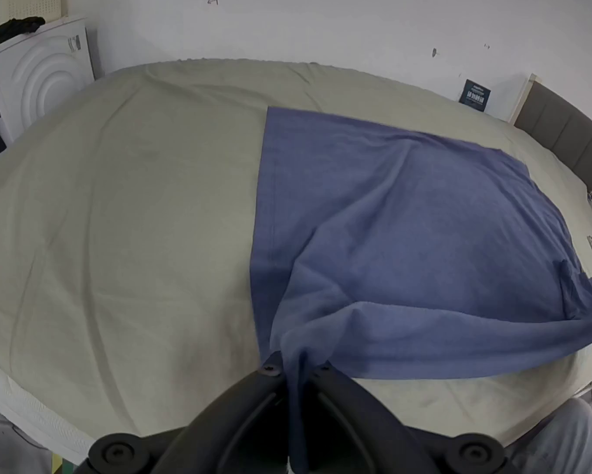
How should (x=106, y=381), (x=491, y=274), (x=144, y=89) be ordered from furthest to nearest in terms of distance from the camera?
(x=144, y=89) → (x=491, y=274) → (x=106, y=381)

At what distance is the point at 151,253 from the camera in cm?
21.1

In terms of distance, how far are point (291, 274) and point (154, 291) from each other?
0.12 m

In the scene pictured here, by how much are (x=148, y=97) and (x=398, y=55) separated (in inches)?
40.28

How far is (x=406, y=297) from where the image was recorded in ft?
0.69

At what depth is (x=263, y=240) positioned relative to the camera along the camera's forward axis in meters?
0.23

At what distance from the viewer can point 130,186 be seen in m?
0.27

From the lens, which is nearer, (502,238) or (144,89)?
(502,238)

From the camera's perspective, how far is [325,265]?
219 millimetres

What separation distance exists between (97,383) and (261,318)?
0.494ft

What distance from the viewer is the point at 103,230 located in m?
0.22

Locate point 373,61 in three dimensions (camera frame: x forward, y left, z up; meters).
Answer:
(0.895, -0.344, 0.785)

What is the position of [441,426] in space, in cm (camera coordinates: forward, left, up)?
(14.1, -12.1, -15.6)

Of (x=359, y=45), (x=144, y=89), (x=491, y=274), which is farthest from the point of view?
(x=359, y=45)

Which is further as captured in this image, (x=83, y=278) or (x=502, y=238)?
(x=502, y=238)

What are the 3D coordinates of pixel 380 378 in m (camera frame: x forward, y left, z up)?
(0.163, -0.065, -0.108)

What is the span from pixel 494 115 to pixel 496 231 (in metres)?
1.28

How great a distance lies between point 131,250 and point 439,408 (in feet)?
1.05

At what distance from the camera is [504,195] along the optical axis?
1.141 ft

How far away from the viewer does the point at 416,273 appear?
8.96 inches

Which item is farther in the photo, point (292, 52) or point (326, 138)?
point (292, 52)

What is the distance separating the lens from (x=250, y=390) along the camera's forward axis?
73mm

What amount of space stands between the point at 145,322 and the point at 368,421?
186mm
